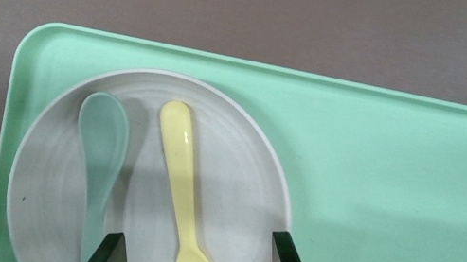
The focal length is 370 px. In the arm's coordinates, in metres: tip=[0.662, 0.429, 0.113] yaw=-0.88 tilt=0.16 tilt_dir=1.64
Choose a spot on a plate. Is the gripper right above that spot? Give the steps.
Plate: pixel (242, 203)
Spot straight below the gripper: (225, 194)
Offset right in the picture ≈ 0.012 m
Offset up in the picture ≈ -0.007 m
Picture right, in the arm's axes = (cos(yaw), sin(yaw)) = (cos(-0.88), sin(-0.88)) = (0.637, -0.771)
Picture up, in the arm's axes = (-sin(yaw), cos(yaw)) = (0.771, 0.637)
Move = offset right × picture right + offset up × picture up = 0.012 × (0.637, -0.771) + (-0.007) × (0.771, 0.637) = (0.002, -0.014) m
Goal = tip + move = (0.662, 0.429) + (0.002, -0.014) = (0.664, 0.415) m
Distance to move = √(0.002² + (-0.014)²) = 0.014 m
Lined up (within 0.02 m)? 0.014 < 0.02, so yes
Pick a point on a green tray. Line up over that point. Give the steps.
Green tray: pixel (406, 182)
Spot straight below the gripper: (225, 194)
Offset right in the picture ≈ 0.126 m
Offset up in the picture ≈ 0.009 m
Picture right, in the arm's axes = (cos(yaw), sin(yaw)) = (cos(-0.88), sin(-0.88)) = (0.637, -0.771)
Picture up, in the arm's axes = (-sin(yaw), cos(yaw)) = (0.771, 0.637)
Move = offset right × picture right + offset up × picture up = 0.126 × (0.637, -0.771) + 0.009 × (0.771, 0.637) = (0.087, -0.091) m
Goal = tip + move = (0.662, 0.429) + (0.087, -0.091) = (0.749, 0.338) m
Distance to move = √(0.087² + (-0.091)²) = 0.126 m
Lined up before moving (within 0.02 m)? 0.126 ≥ 0.02, so no
